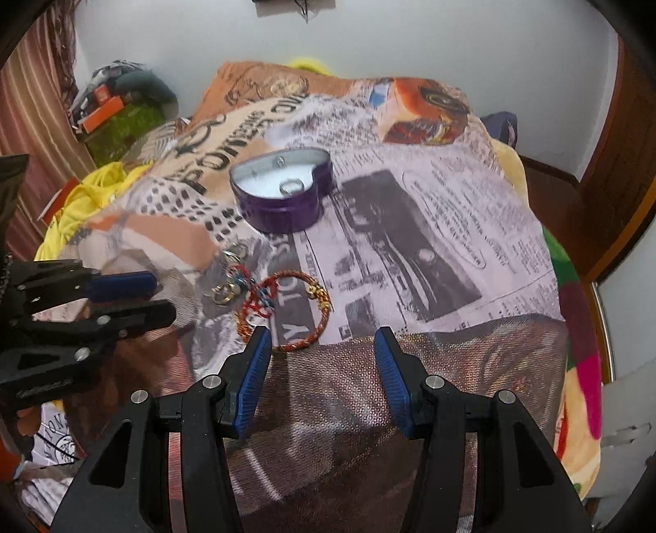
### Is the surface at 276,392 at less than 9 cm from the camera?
no

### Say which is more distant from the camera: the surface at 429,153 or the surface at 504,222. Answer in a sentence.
It would be the surface at 429,153.

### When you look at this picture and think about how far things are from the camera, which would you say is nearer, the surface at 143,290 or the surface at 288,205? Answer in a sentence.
Pretty sure it's the surface at 143,290.

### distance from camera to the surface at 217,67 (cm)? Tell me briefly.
Around 105.5 cm.

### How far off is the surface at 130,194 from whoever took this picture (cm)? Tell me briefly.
Somewhere near 21.2 cm.

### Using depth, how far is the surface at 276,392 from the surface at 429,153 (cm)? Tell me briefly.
Roughly 29.9 cm.

